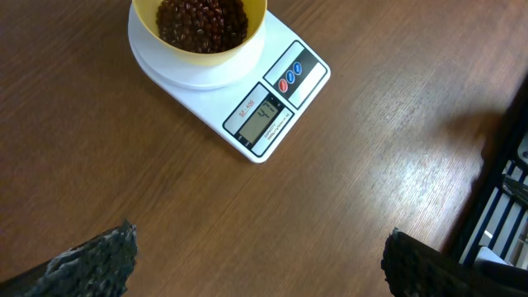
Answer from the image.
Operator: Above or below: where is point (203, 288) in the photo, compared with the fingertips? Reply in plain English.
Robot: Point (203, 288) appears below the fingertips in the photo.
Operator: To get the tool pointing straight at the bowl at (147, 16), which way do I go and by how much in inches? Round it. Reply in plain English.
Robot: The offset is 4 inches to the left and 3 inches up.
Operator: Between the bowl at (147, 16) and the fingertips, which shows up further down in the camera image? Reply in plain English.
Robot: In the camera image, the fingertips appear further down.
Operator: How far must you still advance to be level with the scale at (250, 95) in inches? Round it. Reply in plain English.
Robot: The scale: 9 inches.
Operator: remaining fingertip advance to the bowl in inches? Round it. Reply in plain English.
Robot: About 8 inches along the axis.
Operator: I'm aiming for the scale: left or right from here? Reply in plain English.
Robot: Easy: left.
